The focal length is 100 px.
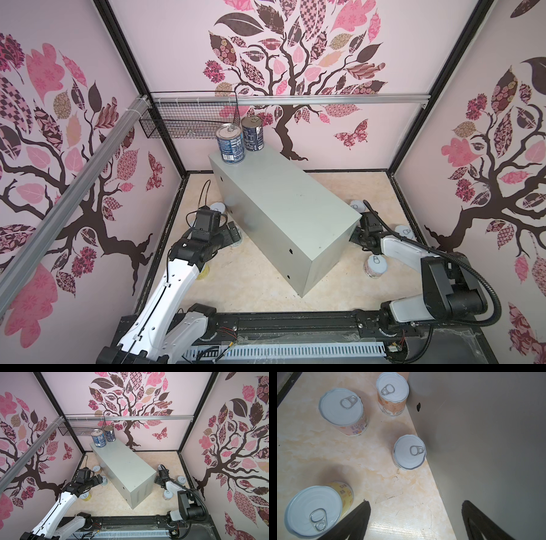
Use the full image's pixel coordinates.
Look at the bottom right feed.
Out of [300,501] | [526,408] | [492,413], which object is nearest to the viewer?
[526,408]

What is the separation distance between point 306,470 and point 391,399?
23.3 centimetres

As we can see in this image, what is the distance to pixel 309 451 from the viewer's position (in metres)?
0.222

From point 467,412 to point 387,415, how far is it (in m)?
0.215

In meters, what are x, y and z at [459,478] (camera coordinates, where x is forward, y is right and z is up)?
(0.178, 0.089, -0.039)

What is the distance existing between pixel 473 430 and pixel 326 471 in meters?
0.294

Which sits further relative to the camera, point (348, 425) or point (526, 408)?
point (348, 425)

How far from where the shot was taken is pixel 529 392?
68 mm

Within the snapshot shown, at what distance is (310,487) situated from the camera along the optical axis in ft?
0.551

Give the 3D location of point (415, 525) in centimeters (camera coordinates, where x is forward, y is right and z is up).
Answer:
(25.8, 1.2, -16.7)

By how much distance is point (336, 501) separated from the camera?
17.4 centimetres

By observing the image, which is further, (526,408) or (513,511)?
(513,511)

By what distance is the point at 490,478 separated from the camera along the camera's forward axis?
0.122 m

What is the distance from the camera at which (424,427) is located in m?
0.235

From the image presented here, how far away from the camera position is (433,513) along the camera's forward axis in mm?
274

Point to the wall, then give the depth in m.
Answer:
(477, 441), 0.120 m

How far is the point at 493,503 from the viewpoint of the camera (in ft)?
0.427

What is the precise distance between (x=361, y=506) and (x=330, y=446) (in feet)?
0.699
